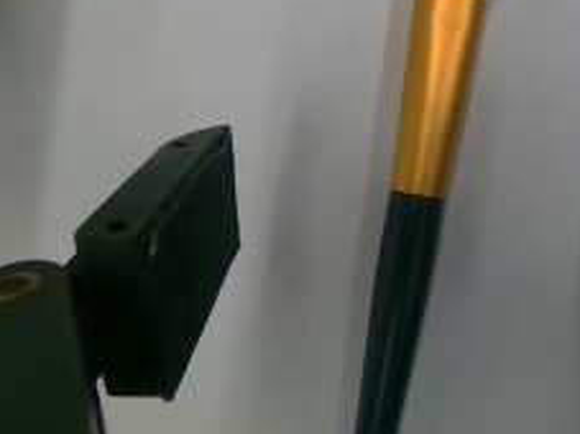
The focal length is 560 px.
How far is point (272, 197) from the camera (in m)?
0.135
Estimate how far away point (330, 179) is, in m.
0.135
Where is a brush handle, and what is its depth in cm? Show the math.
Location: (412, 220)
Opposite edges: (372, 324), (418, 332)
Apparent size = sqrt((418 - 372)^2 + (332 - 324)^2) = 47 px
Real size ≈ 1.1 cm
Depth = focal length * real size / apparent size = 560 * 1.1 / 47 = 13.1 cm
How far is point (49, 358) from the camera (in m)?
0.053
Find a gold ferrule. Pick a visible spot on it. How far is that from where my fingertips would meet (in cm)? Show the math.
Where the fingertips would meet: at (422, 163), depth ≈ 11.2 cm
Gold ferrule: at (450, 8), depth ≈ 12.0 cm
Forward = object depth - fingertip depth = 12.0 - 11.2 = 0.8 cm
Right of the fingertips ≈ 0.7 cm
Down from the fingertips ≈ -3.3 cm
Total distance = sqrt(forward^2 + right^2 + down^2) = sqrt(0.8^2 + 0.7^2 + (-3.3)^2) = 3.5 cm
